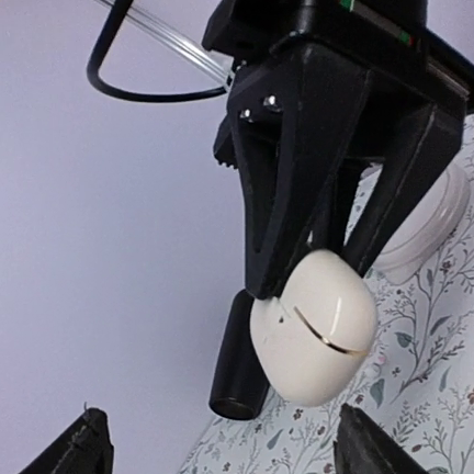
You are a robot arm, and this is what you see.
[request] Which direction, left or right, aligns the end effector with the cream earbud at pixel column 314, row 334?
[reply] Right
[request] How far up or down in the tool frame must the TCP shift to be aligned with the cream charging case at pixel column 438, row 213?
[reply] Down 5 cm
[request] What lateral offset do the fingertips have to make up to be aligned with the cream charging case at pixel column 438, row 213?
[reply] Right 25 cm
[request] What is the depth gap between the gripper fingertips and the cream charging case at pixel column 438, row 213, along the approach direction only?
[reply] 29 cm
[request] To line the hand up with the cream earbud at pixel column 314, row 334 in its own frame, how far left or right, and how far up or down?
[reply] Right 2 cm, up 2 cm
